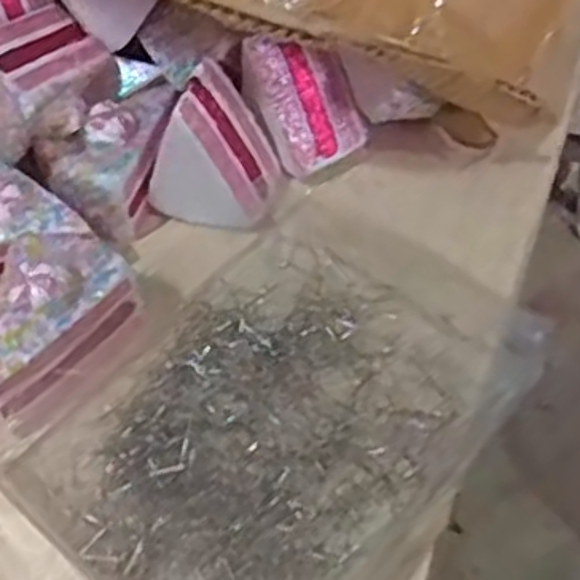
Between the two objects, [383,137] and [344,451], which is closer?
[344,451]

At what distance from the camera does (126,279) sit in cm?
47.2

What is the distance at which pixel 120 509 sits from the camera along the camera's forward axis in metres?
0.439

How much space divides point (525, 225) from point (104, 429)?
9.97 inches

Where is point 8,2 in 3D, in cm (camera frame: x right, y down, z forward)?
(-16.9, -17.2, 54.1)

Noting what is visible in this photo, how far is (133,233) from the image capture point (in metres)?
0.553

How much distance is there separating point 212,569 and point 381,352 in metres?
0.133

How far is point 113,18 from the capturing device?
1.727 ft

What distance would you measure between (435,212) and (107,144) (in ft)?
0.639

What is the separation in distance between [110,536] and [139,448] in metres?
0.042

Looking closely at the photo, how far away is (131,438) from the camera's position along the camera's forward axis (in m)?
0.460

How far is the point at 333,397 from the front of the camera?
0.469 m

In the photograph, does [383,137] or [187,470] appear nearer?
[187,470]

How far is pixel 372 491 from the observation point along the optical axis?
440mm

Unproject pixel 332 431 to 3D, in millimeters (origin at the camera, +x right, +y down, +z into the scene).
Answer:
(19, 64, 458)

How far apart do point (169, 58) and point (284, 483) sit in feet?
0.820

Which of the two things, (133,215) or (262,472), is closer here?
(262,472)

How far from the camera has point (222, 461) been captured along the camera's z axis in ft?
1.473

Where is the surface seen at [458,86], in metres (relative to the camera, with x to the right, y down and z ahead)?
(0.085, -0.103, 0.476)

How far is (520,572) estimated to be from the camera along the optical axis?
1348 millimetres

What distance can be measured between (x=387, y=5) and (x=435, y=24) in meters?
0.032
